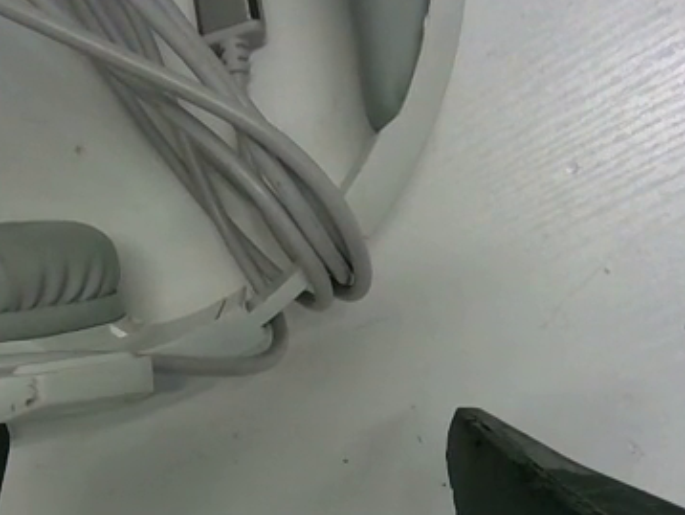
How far does pixel column 475, row 251 lie from the point of view of this shot? Use a full sentence.
Pixel column 475, row 251 appears at a camera distance of 189 mm.
What's the range from the camera to pixel column 611, row 142? Use a full sentence.
The scene depth at pixel column 611, row 142 is 183 mm.
Say which is nearer to the lens: pixel column 488, row 119 or pixel column 268, row 159. Use a full sentence.
The nearer to the camera, of pixel column 488, row 119 and pixel column 268, row 159, is pixel column 268, row 159.
How far is pixel column 666, row 395 from where the picture was taken? Use a full sentence.
Along the camera's viewing axis, pixel column 666, row 395 is 181 mm out.
Estimate the camera's range to pixel column 222, row 362. Use a full sentence.
The photo places pixel column 222, row 362 at a depth of 172 mm.
Can you tell how far pixel column 574, row 366 is from the camera? Use a full sentence.
Pixel column 574, row 366 is at a depth of 185 mm.
